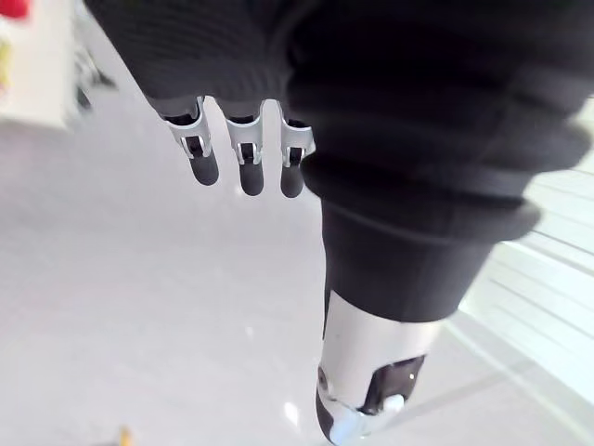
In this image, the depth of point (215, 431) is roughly 0.532 m.
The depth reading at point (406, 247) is 0.056 m.
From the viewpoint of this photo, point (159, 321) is 0.701 m away.
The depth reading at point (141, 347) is 0.628 m.
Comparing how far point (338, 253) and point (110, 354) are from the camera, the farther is point (110, 354).
